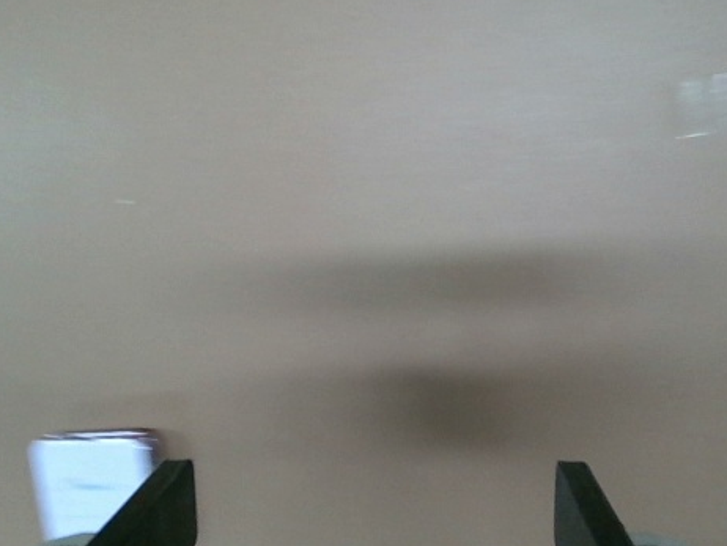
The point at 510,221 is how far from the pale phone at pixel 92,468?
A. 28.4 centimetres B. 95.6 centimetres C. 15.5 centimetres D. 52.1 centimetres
A
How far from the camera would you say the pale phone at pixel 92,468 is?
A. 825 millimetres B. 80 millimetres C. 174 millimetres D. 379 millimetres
D
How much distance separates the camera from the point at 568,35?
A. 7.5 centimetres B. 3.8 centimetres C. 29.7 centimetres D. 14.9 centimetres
C
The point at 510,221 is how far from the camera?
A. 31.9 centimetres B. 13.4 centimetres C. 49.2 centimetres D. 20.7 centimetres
A
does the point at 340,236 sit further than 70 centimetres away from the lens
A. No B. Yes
A
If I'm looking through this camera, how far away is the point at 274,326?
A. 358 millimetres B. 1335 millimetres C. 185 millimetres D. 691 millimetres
A
